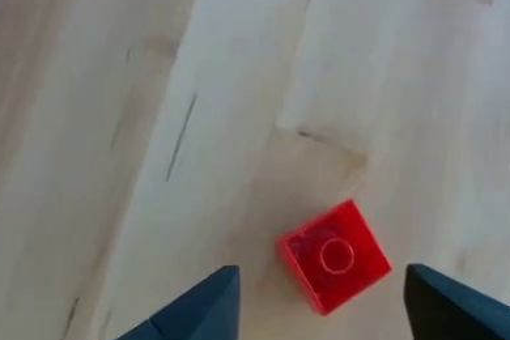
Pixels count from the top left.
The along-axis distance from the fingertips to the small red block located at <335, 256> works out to 4.5 cm.
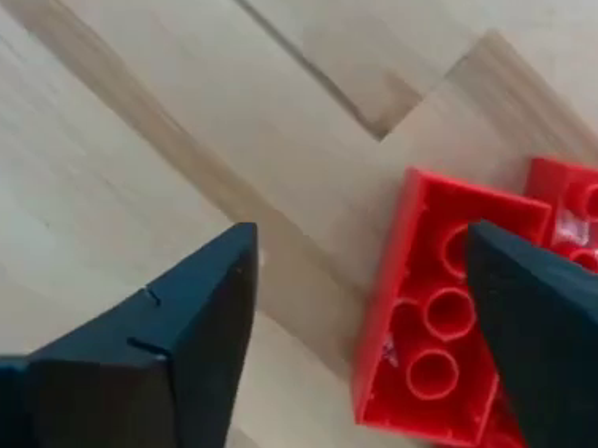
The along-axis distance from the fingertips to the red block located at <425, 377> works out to 0.6 cm.
